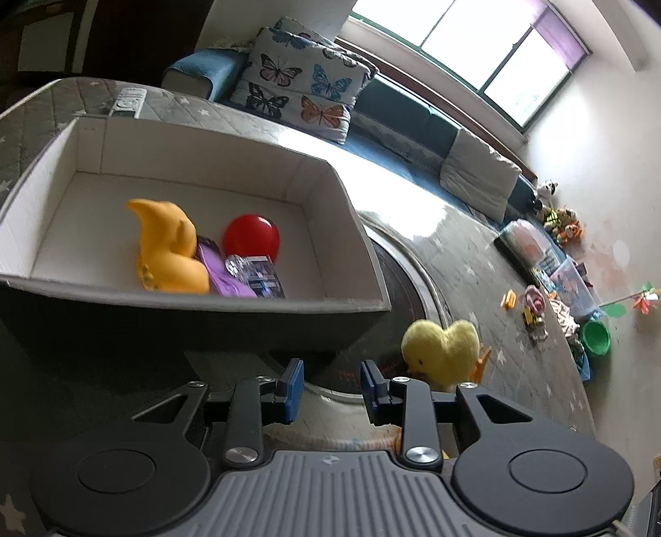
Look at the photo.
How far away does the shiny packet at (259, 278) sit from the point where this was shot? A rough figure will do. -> 22cm
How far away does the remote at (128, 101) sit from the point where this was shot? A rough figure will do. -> 33cm
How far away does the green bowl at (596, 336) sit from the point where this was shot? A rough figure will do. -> 136cm
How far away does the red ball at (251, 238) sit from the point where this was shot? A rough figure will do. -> 25cm
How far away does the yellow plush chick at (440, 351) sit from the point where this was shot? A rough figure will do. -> 26cm
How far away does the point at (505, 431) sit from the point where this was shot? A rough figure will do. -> 6cm
